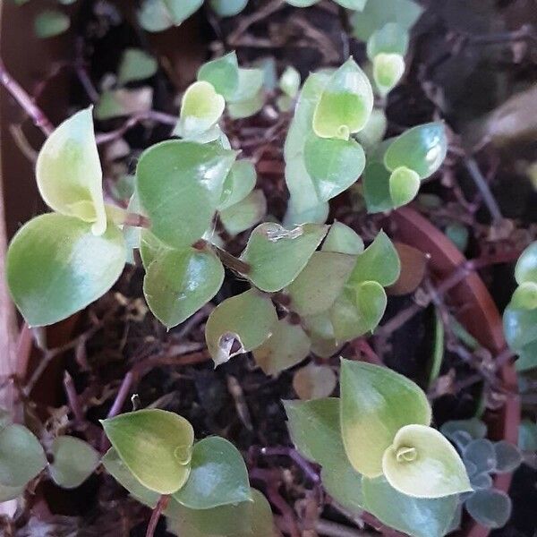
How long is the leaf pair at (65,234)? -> 4.0 centimeters
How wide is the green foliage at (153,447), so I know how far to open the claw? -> 1.5 centimeters
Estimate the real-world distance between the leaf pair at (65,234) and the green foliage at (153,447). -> 4.6 centimeters
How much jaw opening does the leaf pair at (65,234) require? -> 1.9 centimeters
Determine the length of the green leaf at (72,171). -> 2.2 centimeters
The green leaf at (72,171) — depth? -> 19.4 centimeters
